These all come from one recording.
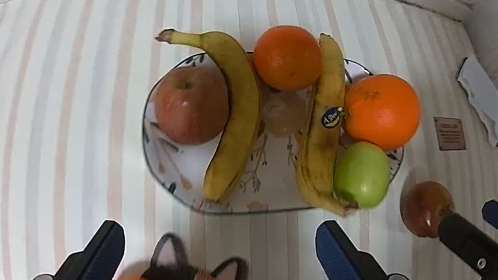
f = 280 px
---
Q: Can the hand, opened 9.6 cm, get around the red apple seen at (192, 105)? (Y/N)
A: Y.
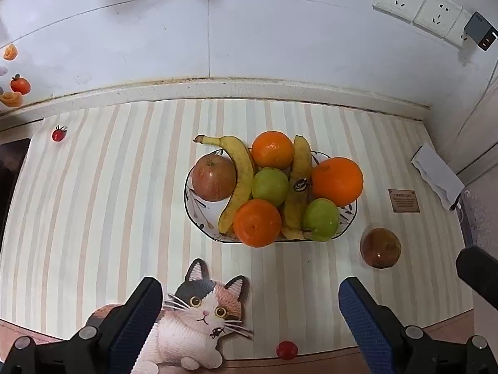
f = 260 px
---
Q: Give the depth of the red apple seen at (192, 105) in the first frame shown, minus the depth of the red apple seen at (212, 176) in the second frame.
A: -13.3 cm.
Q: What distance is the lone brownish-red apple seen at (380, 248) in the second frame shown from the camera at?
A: 35.2 cm.
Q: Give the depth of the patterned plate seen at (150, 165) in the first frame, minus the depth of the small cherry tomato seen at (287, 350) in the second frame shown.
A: -7.0 cm.
